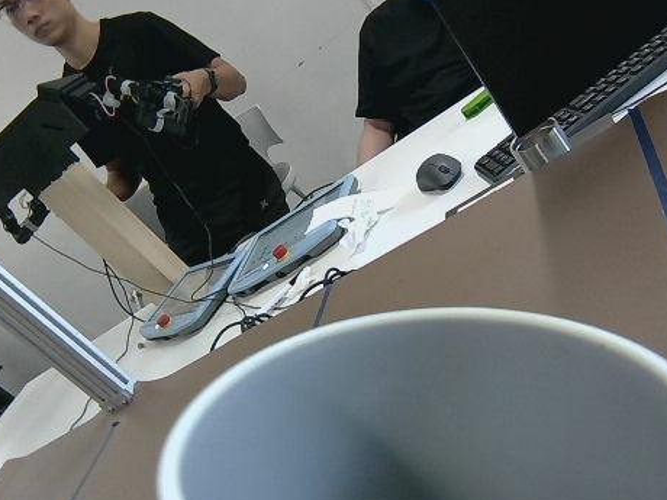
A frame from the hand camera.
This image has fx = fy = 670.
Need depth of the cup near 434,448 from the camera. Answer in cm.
13.8 cm
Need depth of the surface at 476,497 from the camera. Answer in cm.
13.9 cm
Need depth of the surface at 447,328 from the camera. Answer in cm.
13.1 cm
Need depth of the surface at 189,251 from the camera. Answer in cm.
189.7 cm
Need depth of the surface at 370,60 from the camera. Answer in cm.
173.8 cm
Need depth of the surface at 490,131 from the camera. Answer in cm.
116.3 cm
